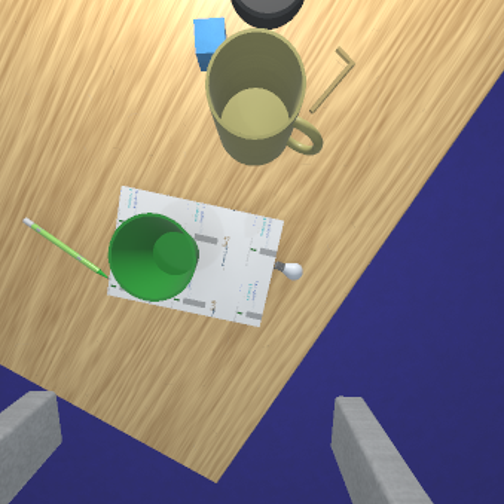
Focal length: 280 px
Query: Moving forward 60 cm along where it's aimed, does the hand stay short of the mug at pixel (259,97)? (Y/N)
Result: N
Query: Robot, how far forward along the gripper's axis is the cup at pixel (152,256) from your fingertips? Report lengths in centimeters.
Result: 25.6
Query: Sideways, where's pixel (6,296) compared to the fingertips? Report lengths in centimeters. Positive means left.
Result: 31.5
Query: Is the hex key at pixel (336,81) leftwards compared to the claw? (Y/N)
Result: N
